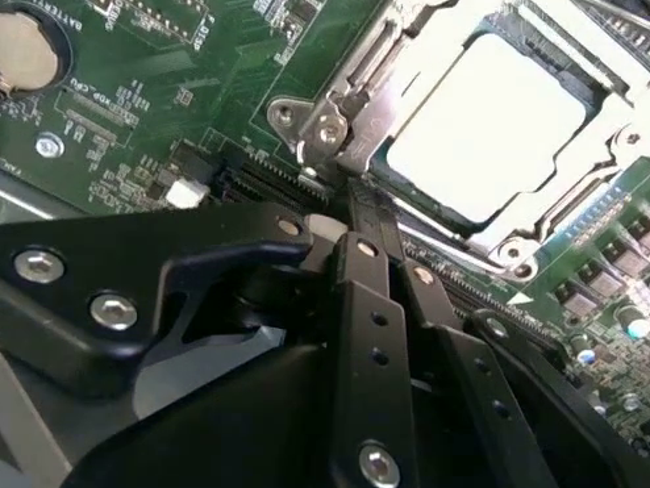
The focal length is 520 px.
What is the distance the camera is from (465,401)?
8.3cm

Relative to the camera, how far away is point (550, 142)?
14.2 centimetres

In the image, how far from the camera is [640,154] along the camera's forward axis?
0.15m

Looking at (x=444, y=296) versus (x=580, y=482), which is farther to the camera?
(x=444, y=296)

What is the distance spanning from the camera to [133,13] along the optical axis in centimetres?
13.2

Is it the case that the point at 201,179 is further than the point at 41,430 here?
Yes

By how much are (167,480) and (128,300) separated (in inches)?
1.04

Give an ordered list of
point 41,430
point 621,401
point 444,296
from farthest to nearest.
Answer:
point 621,401
point 444,296
point 41,430

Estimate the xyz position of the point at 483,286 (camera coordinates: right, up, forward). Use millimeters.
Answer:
(54, -14, 177)

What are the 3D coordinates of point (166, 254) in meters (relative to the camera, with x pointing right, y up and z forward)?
(-0.026, -0.002, 0.086)

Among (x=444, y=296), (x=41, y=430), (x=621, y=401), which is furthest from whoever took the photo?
(x=621, y=401)

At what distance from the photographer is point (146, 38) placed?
13.6 centimetres

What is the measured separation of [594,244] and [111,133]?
0.15m

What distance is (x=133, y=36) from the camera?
0.14 m

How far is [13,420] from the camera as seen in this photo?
0.220 ft

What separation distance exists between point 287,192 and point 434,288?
0.06m

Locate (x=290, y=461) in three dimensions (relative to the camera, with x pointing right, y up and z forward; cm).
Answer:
(-0.4, -2.8, 6.6)

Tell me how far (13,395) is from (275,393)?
34 millimetres

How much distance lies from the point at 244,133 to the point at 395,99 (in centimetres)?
4.4

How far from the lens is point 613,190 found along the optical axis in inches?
6.18

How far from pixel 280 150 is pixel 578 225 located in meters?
0.10

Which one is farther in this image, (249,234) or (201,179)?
(201,179)

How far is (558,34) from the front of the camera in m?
0.13
